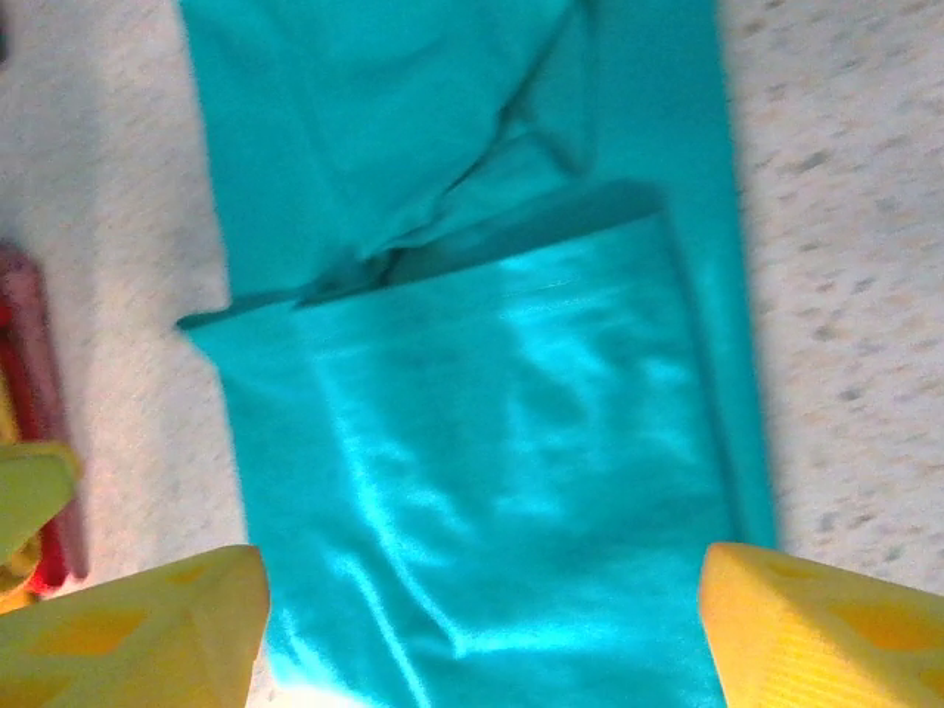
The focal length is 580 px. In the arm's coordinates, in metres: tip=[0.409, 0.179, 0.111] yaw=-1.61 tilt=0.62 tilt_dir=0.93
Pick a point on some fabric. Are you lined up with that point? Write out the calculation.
Fabric: at (480, 347)
Going straight down, the gripper lands at: (640, 442)
Offset right in the picture ≈ -0.053 m
Offset up in the picture ≈ 0.027 m
Picture right, in the arm's axes = (cos(yaw), sin(yaw)) = (cos(-1.61), sin(-1.61)) = (-0.039, -0.999)
Picture up, in the arm's axes = (-sin(yaw), cos(yaw)) = (0.999, -0.039)
Move = offset right × picture right + offset up × picture up = -0.053 × (-0.039, -0.999) + 0.027 × (0.999, -0.039) = (0.029, 0.052) m
Target = tip + move = (0.409, 0.179) + (0.029, 0.052) = (0.438, 0.231) m
Distance to move = √(0.029² + 0.052²) = 0.060 m
Lined up (within 0.02 m)? 0.060 ≥ 0.02, so no
